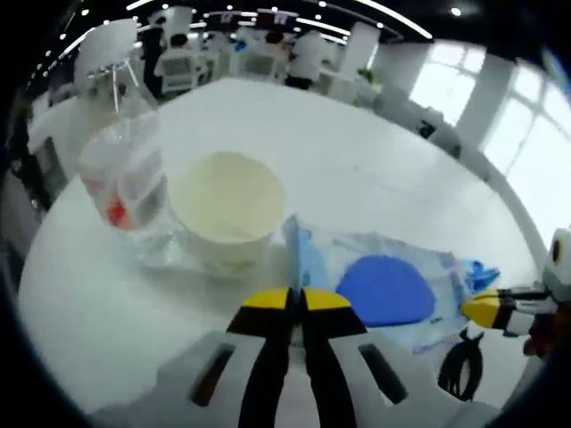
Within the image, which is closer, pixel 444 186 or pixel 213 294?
pixel 213 294

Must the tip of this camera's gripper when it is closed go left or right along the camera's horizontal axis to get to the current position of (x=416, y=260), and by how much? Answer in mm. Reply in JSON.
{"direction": "right", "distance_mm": 138}

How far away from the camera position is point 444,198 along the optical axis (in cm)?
37.6

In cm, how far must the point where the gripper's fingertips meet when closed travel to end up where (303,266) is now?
1.7

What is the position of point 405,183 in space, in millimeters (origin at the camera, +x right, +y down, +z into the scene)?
(241, -59, 351)

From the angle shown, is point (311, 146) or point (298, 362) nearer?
point (298, 362)

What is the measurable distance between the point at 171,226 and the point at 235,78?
0.791 metres

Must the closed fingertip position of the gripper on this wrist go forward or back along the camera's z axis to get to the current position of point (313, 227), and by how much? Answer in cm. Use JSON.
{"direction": "forward", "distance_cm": 7.9}

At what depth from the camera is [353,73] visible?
2.688 m

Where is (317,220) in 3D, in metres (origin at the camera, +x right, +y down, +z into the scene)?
(0.028, 0.011, 0.218)

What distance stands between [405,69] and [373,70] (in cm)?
70.2

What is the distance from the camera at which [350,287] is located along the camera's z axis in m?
0.134

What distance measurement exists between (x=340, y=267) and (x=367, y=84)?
132.99 inches

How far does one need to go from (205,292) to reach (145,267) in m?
0.064

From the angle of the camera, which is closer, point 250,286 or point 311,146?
point 250,286

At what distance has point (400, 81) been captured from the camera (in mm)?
2506

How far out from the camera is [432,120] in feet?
6.024

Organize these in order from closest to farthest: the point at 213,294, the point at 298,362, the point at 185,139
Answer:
1. the point at 298,362
2. the point at 213,294
3. the point at 185,139

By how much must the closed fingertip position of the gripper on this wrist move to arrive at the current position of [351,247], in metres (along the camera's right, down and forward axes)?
(0.057, -0.017, 0.043)

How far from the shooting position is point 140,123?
7.1 cm

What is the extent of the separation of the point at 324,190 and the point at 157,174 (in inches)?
8.23

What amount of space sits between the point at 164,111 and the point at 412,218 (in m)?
0.582

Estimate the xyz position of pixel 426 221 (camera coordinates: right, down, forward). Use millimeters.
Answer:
(239, 19, 278)

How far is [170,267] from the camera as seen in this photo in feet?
0.455

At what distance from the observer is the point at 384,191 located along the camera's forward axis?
0.303 metres

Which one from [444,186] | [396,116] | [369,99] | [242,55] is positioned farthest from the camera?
[369,99]

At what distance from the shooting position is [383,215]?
0.839ft
